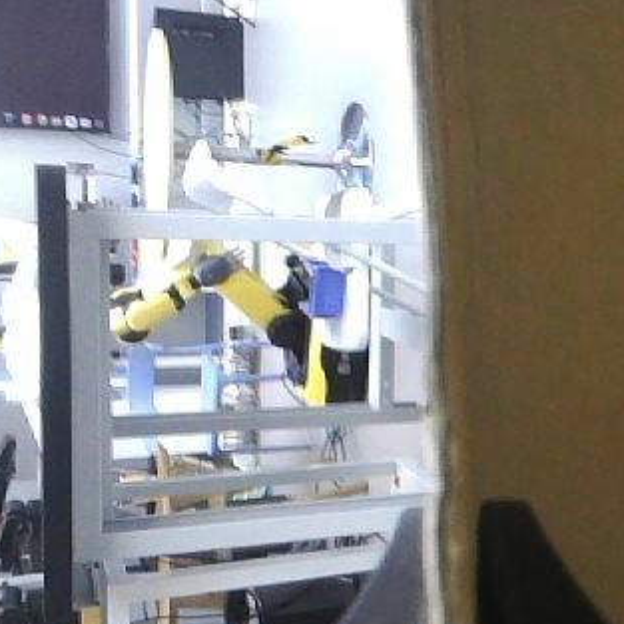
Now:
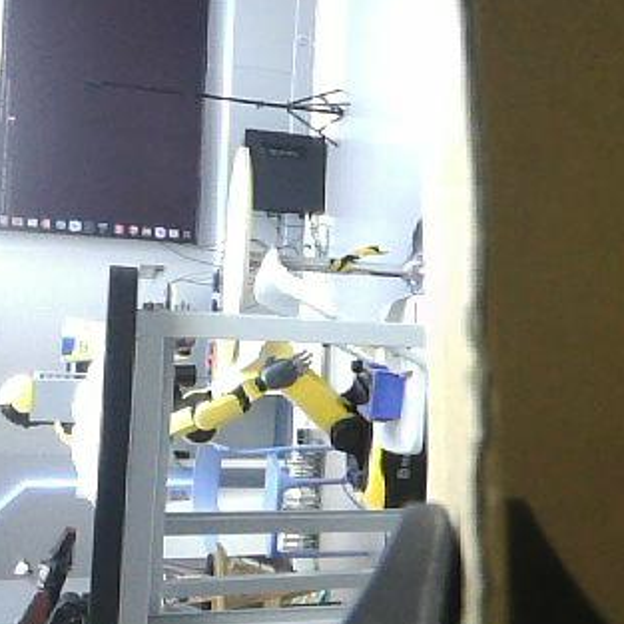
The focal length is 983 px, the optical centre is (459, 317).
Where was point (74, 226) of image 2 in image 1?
out of view
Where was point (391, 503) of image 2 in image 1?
[332, 398]
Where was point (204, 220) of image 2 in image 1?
[116, 107]
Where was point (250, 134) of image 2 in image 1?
[160, 14]
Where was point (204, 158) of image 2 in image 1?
[112, 40]
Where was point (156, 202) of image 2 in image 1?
[64, 89]
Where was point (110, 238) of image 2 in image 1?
[18, 128]
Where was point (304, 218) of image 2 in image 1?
[223, 105]
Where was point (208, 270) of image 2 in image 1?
[125, 161]
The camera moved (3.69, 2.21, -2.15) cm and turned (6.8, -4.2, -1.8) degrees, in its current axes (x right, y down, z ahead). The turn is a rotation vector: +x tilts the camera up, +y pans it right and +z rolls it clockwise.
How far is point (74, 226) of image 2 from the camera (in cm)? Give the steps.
Same point in image 1: out of view, so can't triangulate
Depth by eye ≈ 572.9 cm
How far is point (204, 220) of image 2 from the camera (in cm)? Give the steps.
Same point in image 1: (116, 107)
Lens distortion: small
Without the rotation = (116, 107) rotated by (-6.8, 4.2, 1.8) degrees = (205, 221)
Disparity in x = 205 − 204 = 1 px, too small to triangulate
Depth by eye ≈ 595.4 cm
